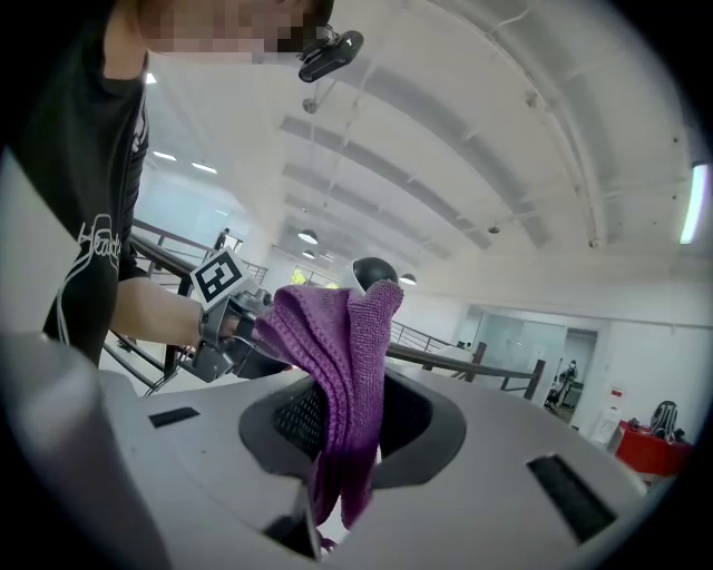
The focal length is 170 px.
Q1. How far apart, point to point, are point (225,174) and point (323,198), in m? Just the number.
A1. 2.79

Q2. I need to know if point (403,188) is closer than 6 m to the camera. (Y/N)
A2. Y.

Q3. How far away does point (323,198) sit from the point where this was shot, in m? Just the number.
A3. 4.68

Q4. what depth is point (448,331) at
Use m. Just the number.
A4. 4.68

